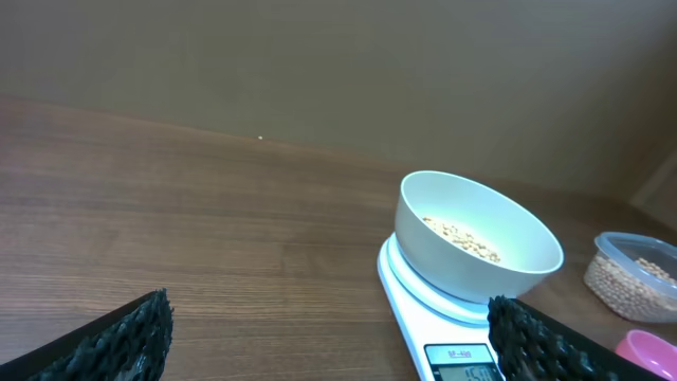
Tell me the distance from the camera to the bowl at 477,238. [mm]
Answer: Its depth is about 399 mm.
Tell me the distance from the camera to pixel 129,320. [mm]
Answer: Its depth is about 77 mm.
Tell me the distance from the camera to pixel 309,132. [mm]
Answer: Its depth is about 623 mm.
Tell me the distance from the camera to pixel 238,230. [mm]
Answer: Its depth is about 381 mm.
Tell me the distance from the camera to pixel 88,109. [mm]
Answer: Its depth is about 520 mm.
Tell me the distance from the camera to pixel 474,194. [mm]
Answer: Its depth is about 415 mm.
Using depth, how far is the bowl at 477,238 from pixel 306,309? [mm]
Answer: That's roughly 216 mm.
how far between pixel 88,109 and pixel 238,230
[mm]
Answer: The distance is about 349 mm.
